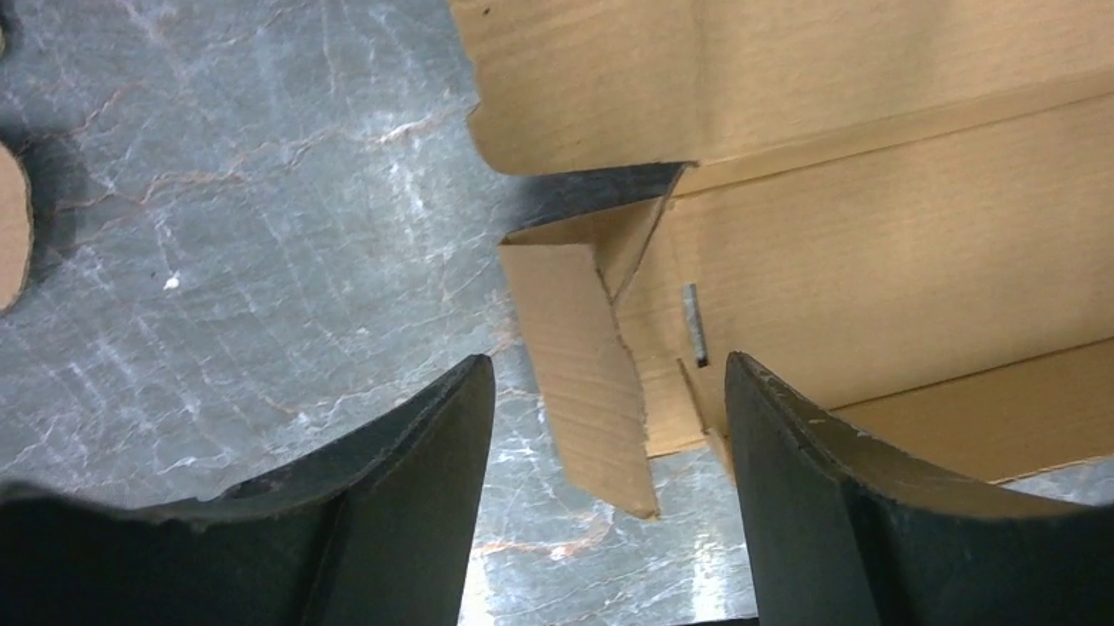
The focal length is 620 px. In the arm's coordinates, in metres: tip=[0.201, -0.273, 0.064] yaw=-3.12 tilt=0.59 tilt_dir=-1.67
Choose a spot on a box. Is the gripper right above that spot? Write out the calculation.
Box: at (922, 234)
Going straight down, the gripper lands at: (594, 299)
Error right in the image ≈ 0.109 m
Error up in the image ≈ 0.020 m
Image right, in the arm's axes = (cos(yaw), sin(yaw)) = (cos(-3.12), sin(-3.12)) = (-1.000, -0.022)
Image up, in the arm's axes = (-sin(yaw), cos(yaw)) = (0.022, -1.000)
Move = error right · image right + error up · image up = 0.109 · (-1.000, -0.022) + 0.020 · (0.022, -1.000) = (-0.109, -0.022) m
Goal = tip + move = (0.201, -0.273) + (-0.109, -0.022) = (0.092, -0.295) m
Distance to move = √((-0.109)² + (-0.022)²) = 0.111 m
Lined up (within 0.02 m)? 0.111 ≥ 0.02, so no
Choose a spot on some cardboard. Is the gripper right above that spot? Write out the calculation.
Cardboard: at (19, 273)
Going straight down, the gripper lands at: (594, 299)
Error right in the image ≈ -0.164 m
Error up in the image ≈ 0.018 m
Image right, in the arm's axes = (cos(yaw), sin(yaw)) = (cos(-3.12), sin(-3.12)) = (-1.000, -0.022)
Image up, in the arm's axes = (-sin(yaw), cos(yaw)) = (0.022, -1.000)
Move = error right · image right + error up · image up = -0.164 · (-1.000, -0.022) + 0.018 · (0.022, -1.000) = (0.164, -0.014) m
Goal = tip + move = (0.201, -0.273) + (0.164, -0.014) = (0.365, -0.287) m
Distance to move = √(0.164² + (-0.014)²) = 0.165 m
Lined up (within 0.02 m)? 0.165 ≥ 0.02, so no
